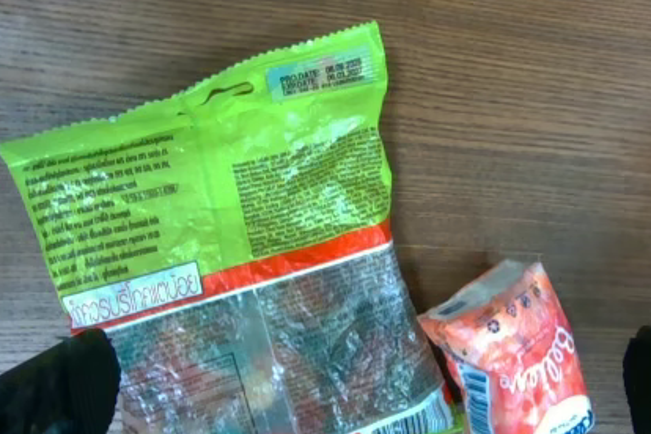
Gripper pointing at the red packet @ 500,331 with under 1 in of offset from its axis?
No
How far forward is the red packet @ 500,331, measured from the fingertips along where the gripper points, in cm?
About 7.0 cm, forward only.
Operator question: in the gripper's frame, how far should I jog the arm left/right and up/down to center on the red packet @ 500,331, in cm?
Move 4.7 cm to the right and 5.9 cm down.
